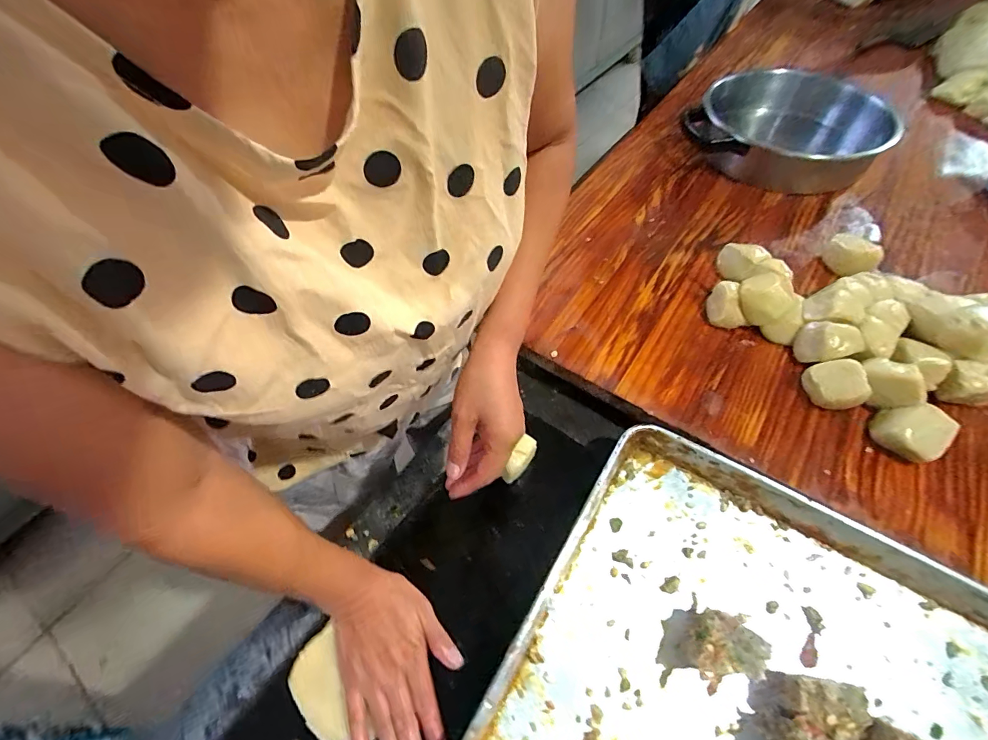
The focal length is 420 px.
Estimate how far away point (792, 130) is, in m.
0.76
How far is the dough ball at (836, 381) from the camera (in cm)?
51.0
